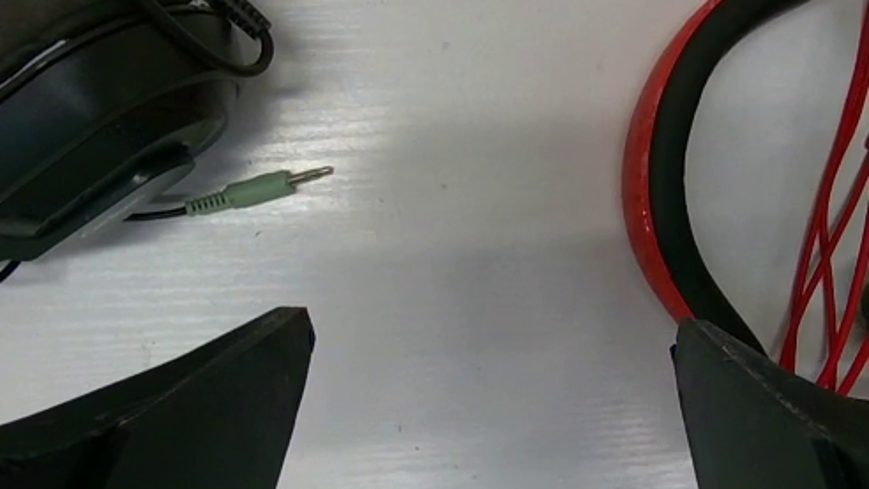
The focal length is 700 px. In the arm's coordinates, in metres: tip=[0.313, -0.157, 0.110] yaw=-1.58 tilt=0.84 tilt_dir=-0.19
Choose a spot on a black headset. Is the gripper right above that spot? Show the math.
Black headset: at (98, 78)
Where the gripper would land: (446, 282)
Offset right in the image ≈ -0.087 m
Offset up in the image ≈ 0.056 m
Image right, in the arm's axes = (cos(yaw), sin(yaw)) = (cos(-1.58), sin(-1.58)) = (-0.009, -1.000)
Image up, in the arm's axes = (-sin(yaw), cos(yaw)) = (1.000, -0.009)
Move = offset right · image right + offset up · image up = -0.087 · (-0.009, -1.000) + 0.056 · (1.000, -0.009) = (0.057, 0.086) m
New position = tip + move = (0.313, -0.157) + (0.057, 0.086) = (0.370, -0.071) m
Distance to move = √(0.057² + 0.086²) = 0.103 m
Lined up (within 0.02 m)? 0.103 ≥ 0.02, so no
